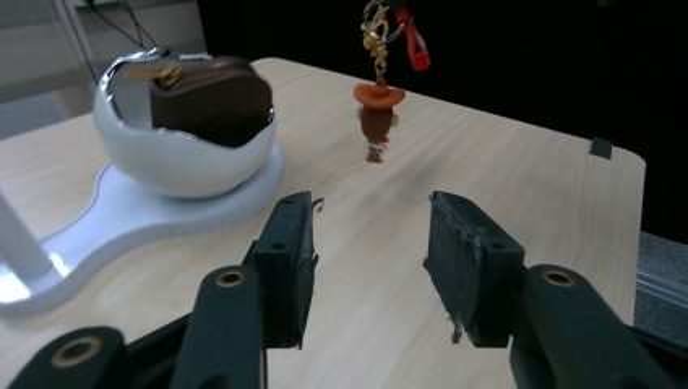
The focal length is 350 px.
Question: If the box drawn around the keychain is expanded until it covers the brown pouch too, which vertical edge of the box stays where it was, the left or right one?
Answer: right

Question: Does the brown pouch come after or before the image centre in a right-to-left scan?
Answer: after

